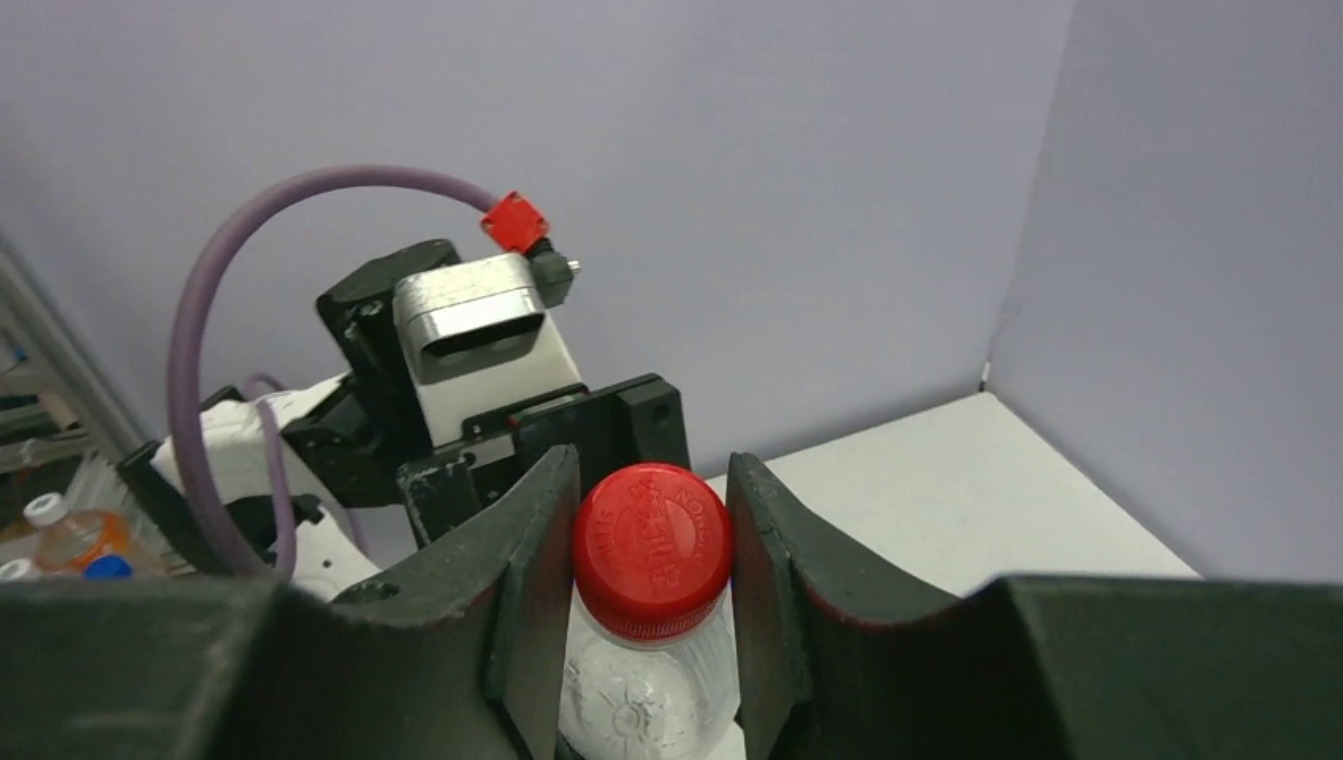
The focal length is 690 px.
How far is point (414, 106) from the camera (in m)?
0.572
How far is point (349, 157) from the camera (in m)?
0.578
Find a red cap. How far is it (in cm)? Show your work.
Position in the image: (654, 526)
Edges: (652, 464), (652, 638)
Span in the image = 638 - 464 = 174 px
Physical span ≈ 3.2 cm
Distance = focal length × physical span / span in the image = 690 × 3.2 / 174 = 12.7 cm
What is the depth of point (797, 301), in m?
0.831
